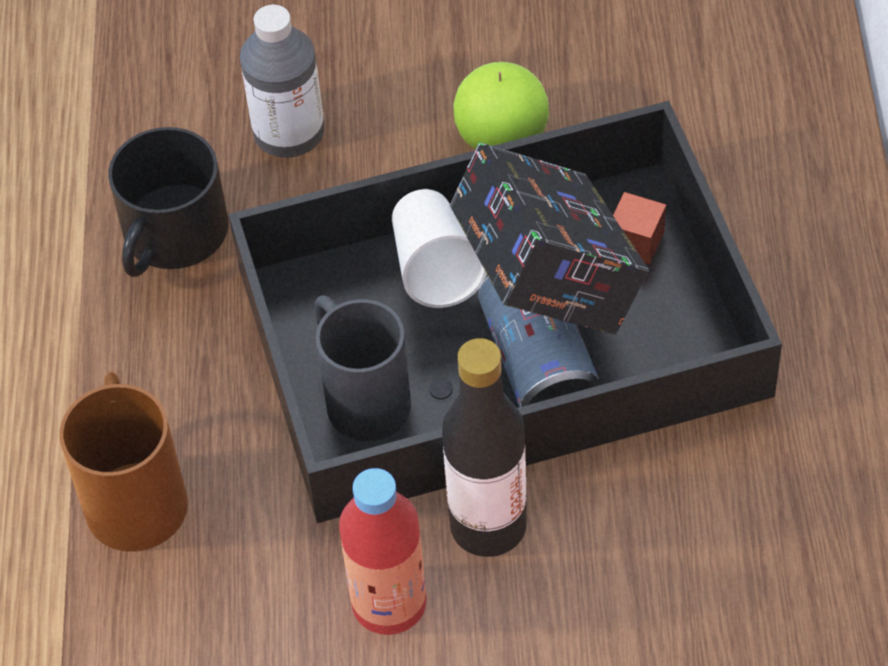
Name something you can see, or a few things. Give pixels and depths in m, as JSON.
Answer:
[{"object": "mug", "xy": [362, 345], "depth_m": 1.860}]

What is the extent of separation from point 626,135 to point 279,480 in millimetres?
417

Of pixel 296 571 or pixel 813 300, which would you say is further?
pixel 813 300

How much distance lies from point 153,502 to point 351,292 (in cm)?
27.8

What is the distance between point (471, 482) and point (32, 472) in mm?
1292

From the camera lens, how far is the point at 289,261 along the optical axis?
196.0 centimetres

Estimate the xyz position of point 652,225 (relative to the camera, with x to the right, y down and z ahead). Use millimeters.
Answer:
(172, -89, 1920)

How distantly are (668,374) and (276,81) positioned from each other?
424mm

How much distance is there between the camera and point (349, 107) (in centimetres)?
205.8

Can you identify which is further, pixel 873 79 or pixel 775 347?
pixel 873 79

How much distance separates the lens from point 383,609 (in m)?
1.73

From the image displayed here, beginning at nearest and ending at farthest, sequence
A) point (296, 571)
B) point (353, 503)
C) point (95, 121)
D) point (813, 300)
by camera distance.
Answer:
point (353, 503), point (296, 571), point (813, 300), point (95, 121)

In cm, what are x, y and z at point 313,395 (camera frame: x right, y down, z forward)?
(-10.5, 5.0, 188.3)

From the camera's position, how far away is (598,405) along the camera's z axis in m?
1.80

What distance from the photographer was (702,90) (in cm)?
205.2

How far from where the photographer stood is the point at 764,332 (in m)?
1.82

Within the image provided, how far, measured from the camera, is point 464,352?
1624mm

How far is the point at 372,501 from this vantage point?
5.348ft
